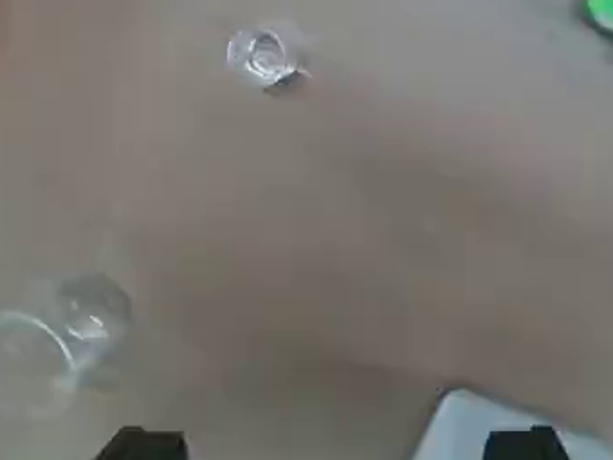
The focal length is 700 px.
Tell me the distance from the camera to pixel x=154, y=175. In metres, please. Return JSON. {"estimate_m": 0.544}
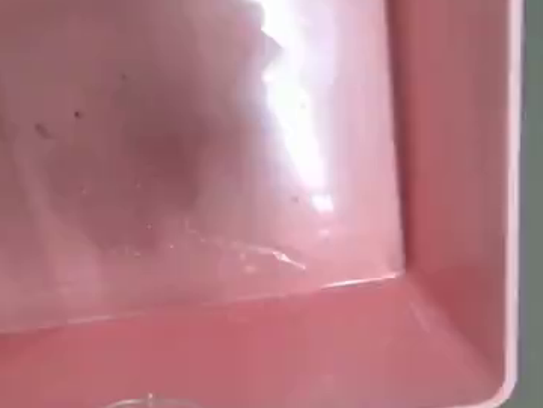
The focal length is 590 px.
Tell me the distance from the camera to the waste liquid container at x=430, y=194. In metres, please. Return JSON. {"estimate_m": 0.272}
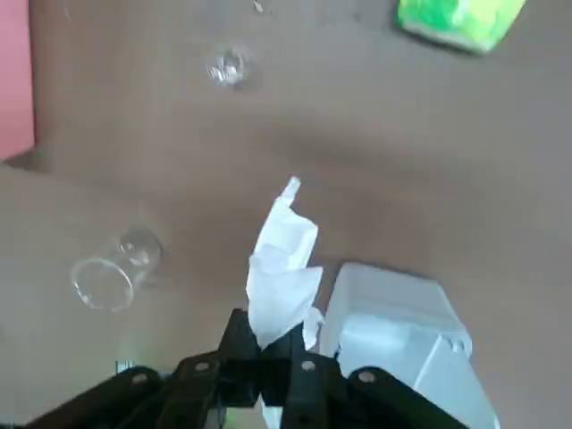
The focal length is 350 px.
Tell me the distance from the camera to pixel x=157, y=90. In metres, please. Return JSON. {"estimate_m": 0.416}
